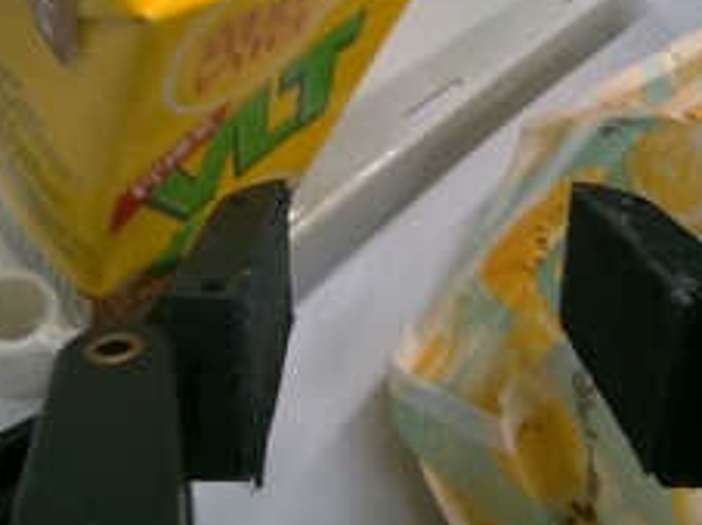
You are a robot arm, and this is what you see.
Okay, how far behind the surface at (264, 20) does the bag at (697, 146) sit?
=> 60 mm
Is the distance from the camera to the surface at (351, 143) greater than the distance to the surface at (669, 233)? Reply YES or NO.
=> YES
does the surface at (391, 474) sit closer to the lens than the surface at (224, 242) does
Reply YES or NO.
=> NO
please estimate depth for the carton at (168, 54)
=> 82 mm
How far away does the surface at (248, 452) sit from the point where this was shot?
=> 80 mm
